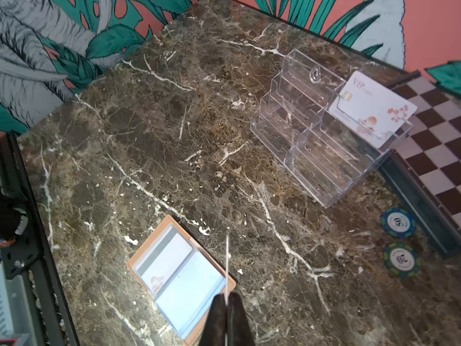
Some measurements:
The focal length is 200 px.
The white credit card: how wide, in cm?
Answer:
~5.5 centimeters
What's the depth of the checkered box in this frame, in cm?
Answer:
~26.7 centimeters
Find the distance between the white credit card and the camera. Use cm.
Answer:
~32.9 centimeters
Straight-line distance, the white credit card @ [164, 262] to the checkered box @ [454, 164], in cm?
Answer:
~42.9 centimeters
